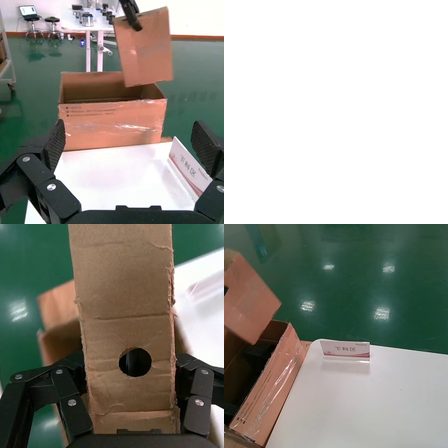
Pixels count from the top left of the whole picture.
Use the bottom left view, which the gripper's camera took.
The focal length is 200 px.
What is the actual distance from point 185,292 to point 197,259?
89mm

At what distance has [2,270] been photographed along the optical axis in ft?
2.052

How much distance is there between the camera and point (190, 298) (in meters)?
0.546

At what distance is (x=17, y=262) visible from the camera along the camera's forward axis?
0.617 m

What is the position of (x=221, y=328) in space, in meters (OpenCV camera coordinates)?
(0.291, -0.020, 0.535)

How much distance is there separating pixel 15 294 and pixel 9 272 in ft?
0.224

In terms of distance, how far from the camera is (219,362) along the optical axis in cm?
53.7

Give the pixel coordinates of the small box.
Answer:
(126, 294)

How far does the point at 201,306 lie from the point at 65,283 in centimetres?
38.5

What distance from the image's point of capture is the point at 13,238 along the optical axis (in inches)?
24.25

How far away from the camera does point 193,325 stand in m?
0.546

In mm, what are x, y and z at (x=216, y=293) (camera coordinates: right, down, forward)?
(276, -113, 536)

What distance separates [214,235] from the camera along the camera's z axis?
531mm

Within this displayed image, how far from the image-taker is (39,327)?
614 mm

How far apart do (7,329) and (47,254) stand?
259mm
